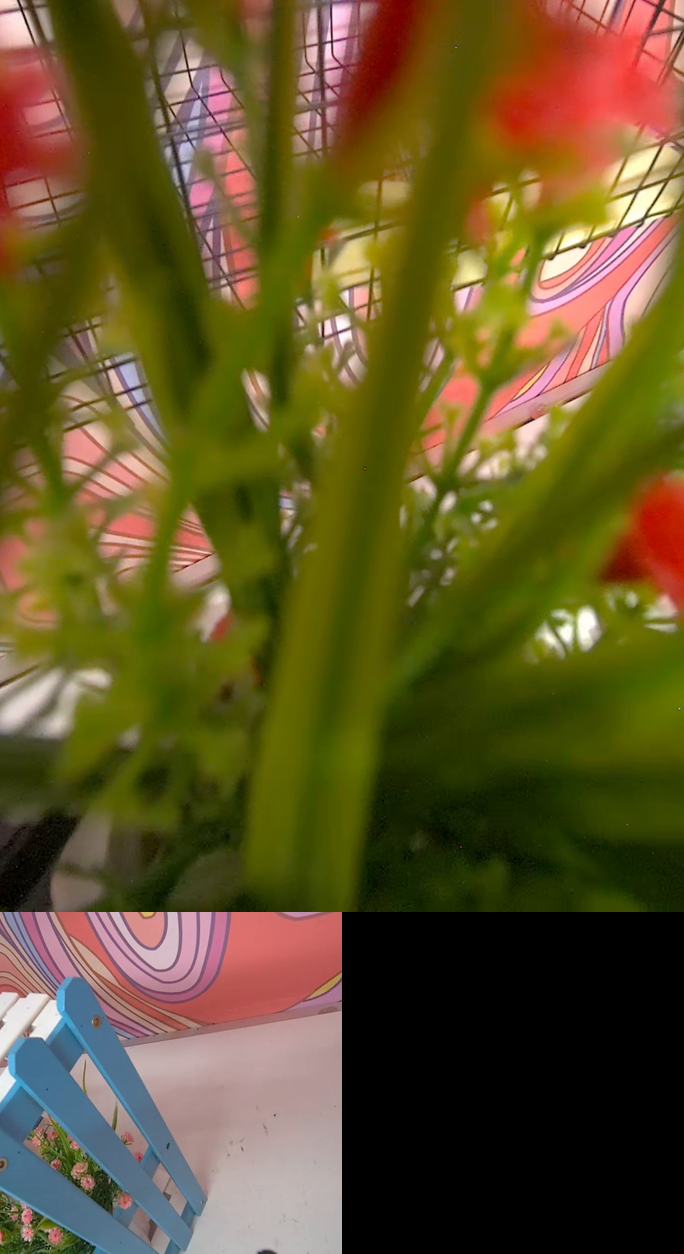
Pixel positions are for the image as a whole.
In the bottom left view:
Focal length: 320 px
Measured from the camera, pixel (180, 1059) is 510 mm away.
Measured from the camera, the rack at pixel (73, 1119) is 164 mm away.
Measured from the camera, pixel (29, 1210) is 220 mm away.
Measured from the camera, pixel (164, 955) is 477 mm away.
